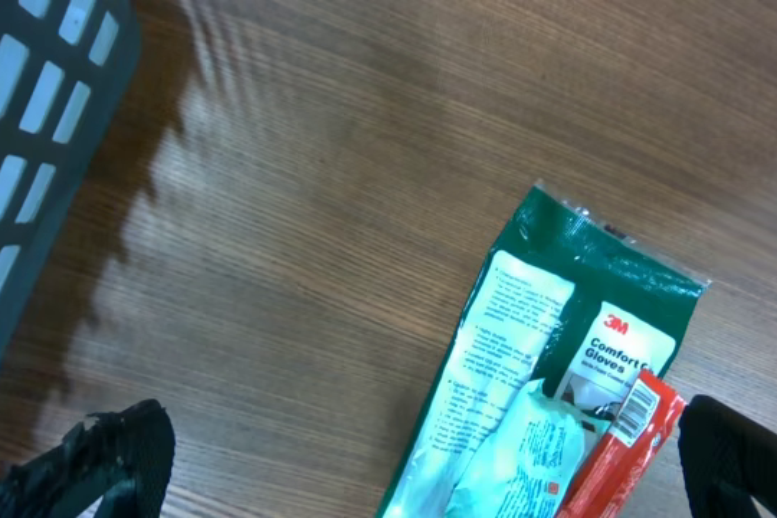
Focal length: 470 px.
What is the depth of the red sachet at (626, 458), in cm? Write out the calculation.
Real size ~ 2.8 cm
Endpoints: (600, 442), (645, 470)
Apparent size = sqrt((645 - 600)**2 + (470 - 442)**2) = 53 px
Depth = focal length * real size / apparent size = 470 * 2.8 / 53 = 24.8 cm
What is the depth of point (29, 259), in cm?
22.2
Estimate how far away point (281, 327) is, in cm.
25.9
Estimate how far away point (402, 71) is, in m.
0.269
